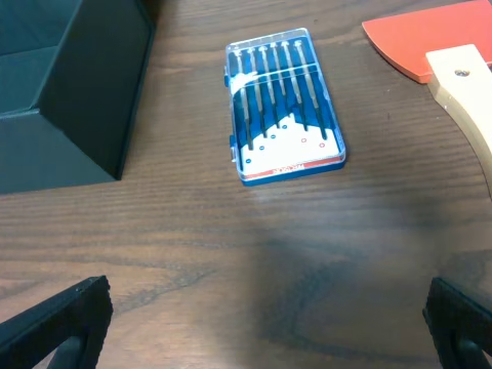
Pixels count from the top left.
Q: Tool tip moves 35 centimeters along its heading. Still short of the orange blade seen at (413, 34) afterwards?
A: no
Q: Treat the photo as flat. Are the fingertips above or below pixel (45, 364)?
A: In the photo, the fingertips are above pixel (45, 364).
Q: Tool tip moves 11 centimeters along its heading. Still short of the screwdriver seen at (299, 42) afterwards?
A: yes
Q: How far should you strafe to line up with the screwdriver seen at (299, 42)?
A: From here, 1.0 inches right.
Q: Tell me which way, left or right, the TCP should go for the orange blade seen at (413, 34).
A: Right for the orange blade seen at (413, 34).
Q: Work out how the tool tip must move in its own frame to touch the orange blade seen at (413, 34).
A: You'd move 4.4 inches right, 2.8 inches up and 8.0 inches forward.
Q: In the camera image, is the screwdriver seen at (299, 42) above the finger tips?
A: Yes.
